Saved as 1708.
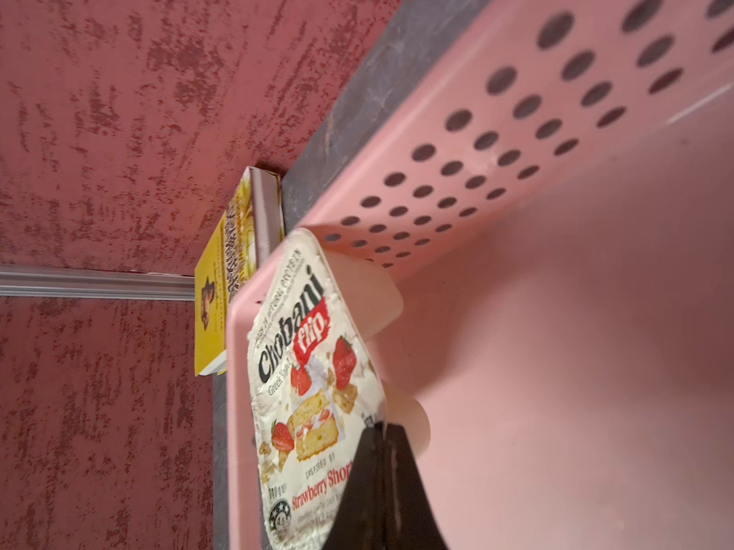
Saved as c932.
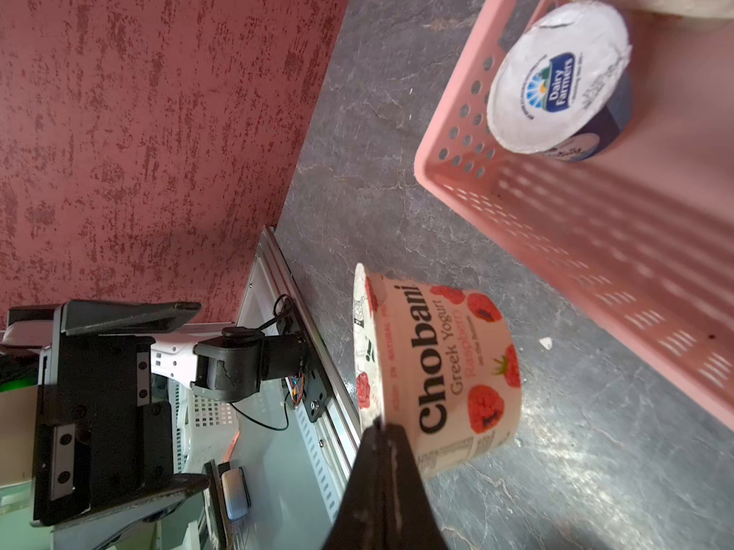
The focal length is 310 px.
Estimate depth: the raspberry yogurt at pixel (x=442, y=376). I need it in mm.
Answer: about 100 millimetres
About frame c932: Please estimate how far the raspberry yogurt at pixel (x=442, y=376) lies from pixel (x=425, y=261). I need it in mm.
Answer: about 231 millimetres
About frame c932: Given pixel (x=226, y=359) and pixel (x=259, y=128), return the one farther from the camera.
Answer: pixel (x=259, y=128)
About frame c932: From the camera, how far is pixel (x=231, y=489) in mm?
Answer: about 683 millimetres
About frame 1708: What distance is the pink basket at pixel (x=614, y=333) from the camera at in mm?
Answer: about 110 millimetres
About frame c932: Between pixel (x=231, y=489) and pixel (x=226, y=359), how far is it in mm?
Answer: about 437 millimetres
